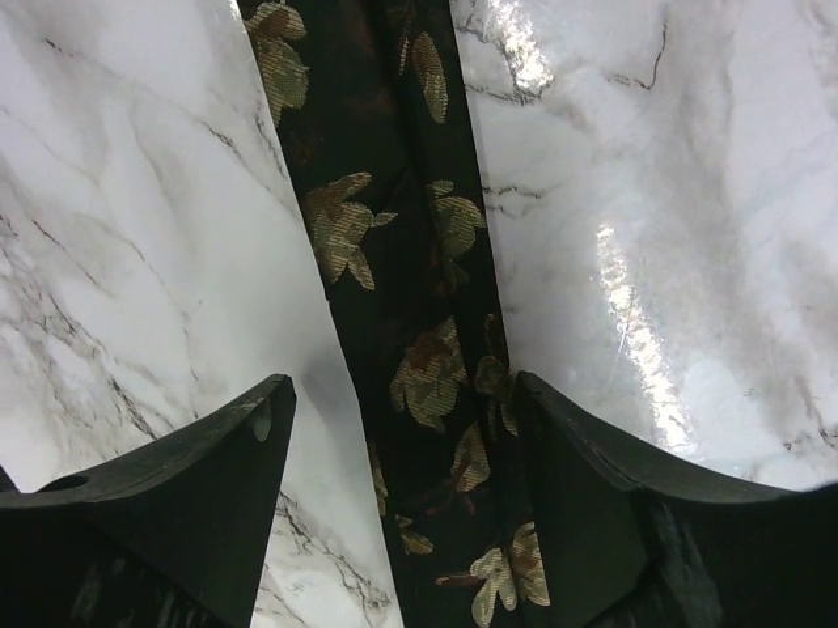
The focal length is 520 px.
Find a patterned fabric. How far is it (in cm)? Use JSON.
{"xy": [362, 79], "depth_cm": 12.4}
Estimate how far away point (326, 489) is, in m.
0.175
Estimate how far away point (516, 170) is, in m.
0.133
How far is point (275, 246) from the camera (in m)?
0.149
